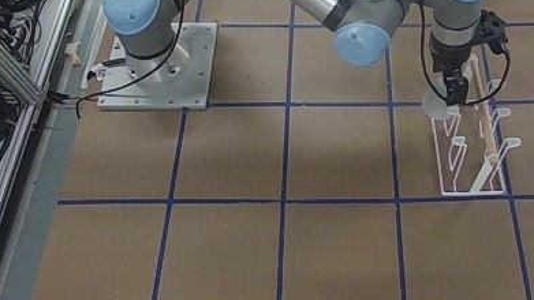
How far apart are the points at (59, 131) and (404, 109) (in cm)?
156.8
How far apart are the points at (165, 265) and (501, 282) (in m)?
0.659
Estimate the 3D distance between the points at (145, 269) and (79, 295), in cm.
12.7
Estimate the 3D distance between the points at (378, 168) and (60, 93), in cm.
167.0
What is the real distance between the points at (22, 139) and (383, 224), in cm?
156.1
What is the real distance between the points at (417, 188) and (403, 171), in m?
0.049
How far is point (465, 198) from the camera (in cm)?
106.0
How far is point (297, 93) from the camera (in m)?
1.197
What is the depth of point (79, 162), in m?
1.107
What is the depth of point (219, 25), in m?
1.294
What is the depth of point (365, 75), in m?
1.221
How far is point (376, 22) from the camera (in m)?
0.739
